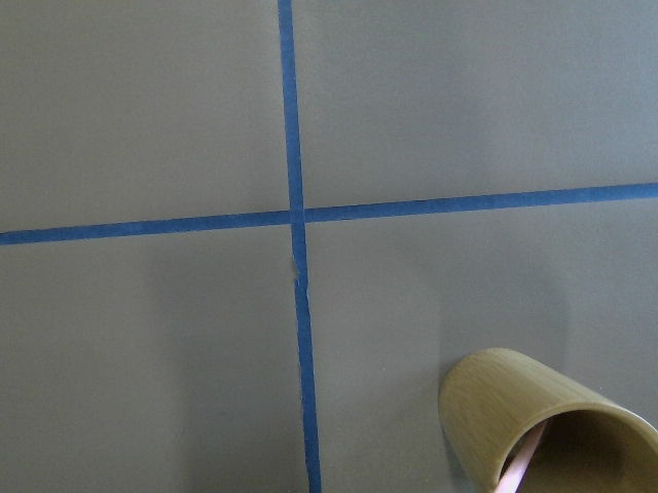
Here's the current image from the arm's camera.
Between pixel (264, 183) and pixel (509, 460), the one lying at greater depth is pixel (264, 183).
The estimated depth of pixel (121, 269) from the camera is 35.1 cm.
From where the picture was taken, pixel (36, 33) is about 35.9 cm away.
Along the camera's viewing axis, pixel (20, 319) is 35.4 cm out.
The Euclidean distance from pixel (318, 285) to pixel (20, 319) measures 22.5 cm.
The distance between the lens and pixel (318, 285) is 34.3 cm.
The distance from pixel (121, 269) to pixel (357, 451) is 21.6 cm.
